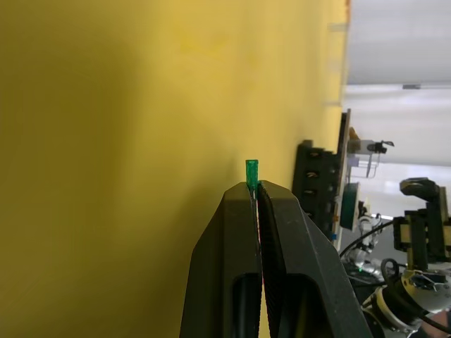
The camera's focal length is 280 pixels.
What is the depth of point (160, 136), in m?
0.08
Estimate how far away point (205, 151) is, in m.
0.10
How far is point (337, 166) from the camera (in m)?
0.22
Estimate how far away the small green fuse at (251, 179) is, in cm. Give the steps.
Actual span ≈ 1.1 cm
Endpoints: (251, 159), (251, 192)
Span in pixels = 192 - 159 = 33 px
Distance from the camera = focal length * actual span / span in pixels = 280 * 1.1 / 33 = 9.3 cm
